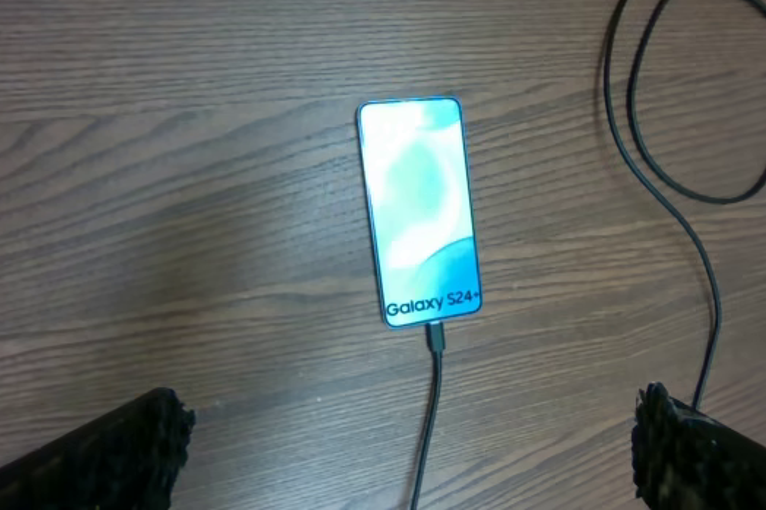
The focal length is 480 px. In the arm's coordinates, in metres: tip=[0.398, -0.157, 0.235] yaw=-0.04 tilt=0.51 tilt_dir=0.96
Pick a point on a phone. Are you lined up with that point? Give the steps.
Phone: at (412, 145)
Going straight down, the gripper lands at: (311, 284)
Error right in the image: about 0.068 m
Error up in the image: about 0.097 m
Image right, in the arm's axes = (cos(yaw), sin(yaw)) = (cos(-0.04), sin(-0.04)) = (0.999, -0.040)
Image up, in the arm's axes = (-sin(yaw), cos(yaw)) = (0.040, 0.999)
Move = error right * image right + error up * image up = 0.068 * (0.999, -0.040) + 0.097 * (0.040, 0.999) = (0.072, 0.094) m
New position = tip + move = (0.398, -0.157) + (0.072, 0.094) = (0.470, -0.063) m
Distance to move = sqrt(0.072^2 + 0.094^2) = 0.118 m
Lined up (within 0.02 m)? 0.118 >= 0.02, so no
